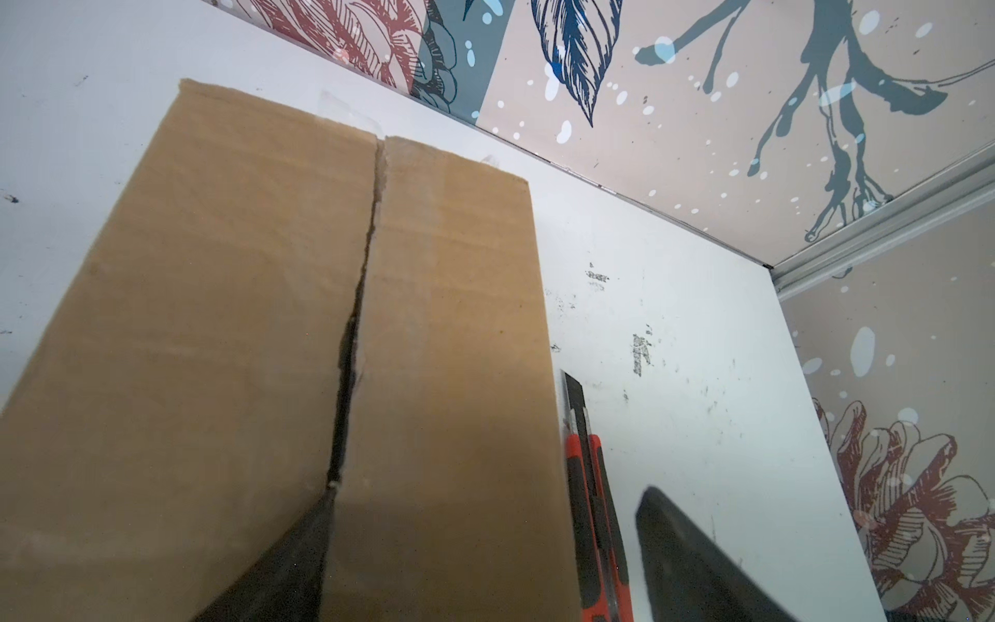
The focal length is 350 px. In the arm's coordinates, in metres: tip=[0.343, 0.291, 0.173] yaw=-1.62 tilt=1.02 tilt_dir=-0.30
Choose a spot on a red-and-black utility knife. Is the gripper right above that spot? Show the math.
Red-and-black utility knife: at (602, 571)
Going straight down, the gripper lands at: (492, 505)
Offset right in the image ~ 0.150 m
Offset up in the image ~ -0.038 m
Image right, in the arm's axes = (cos(yaw), sin(yaw)) = (cos(-1.62), sin(-1.62)) = (-0.049, -0.999)
Image up, in the arm's axes = (-sin(yaw), cos(yaw)) = (0.999, -0.049)
Move = offset right * image right + offset up * image up = 0.150 * (-0.049, -0.999) + (-0.038) * (0.999, -0.049) = (-0.045, -0.148) m
Target = tip + move = (0.343, 0.291) + (-0.045, -0.148) = (0.298, 0.143) m
Distance to move = sqrt((-0.045)**2 + (-0.148)**2) = 0.155 m
Lined up (within 0.02 m)? 0.155 >= 0.02, so no
